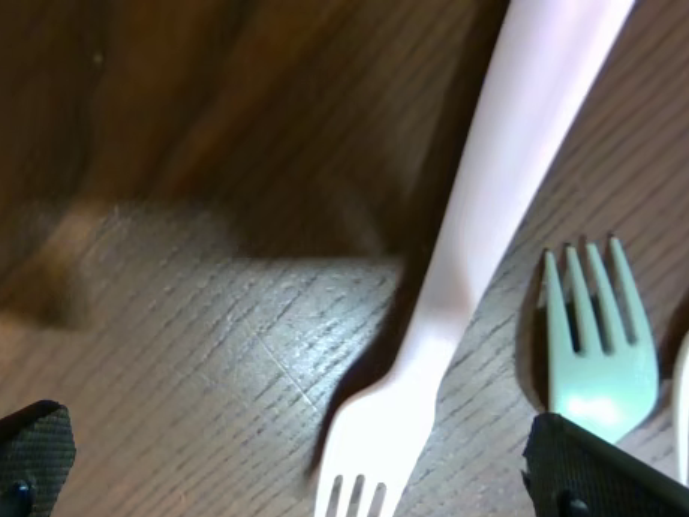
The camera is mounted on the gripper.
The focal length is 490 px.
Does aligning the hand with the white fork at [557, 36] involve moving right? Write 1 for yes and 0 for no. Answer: 1
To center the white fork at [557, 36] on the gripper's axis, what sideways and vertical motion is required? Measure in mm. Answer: Move the gripper 49 millimetres right and 73 millimetres up.
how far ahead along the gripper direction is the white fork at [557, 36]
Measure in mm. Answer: Something like 28 millimetres.
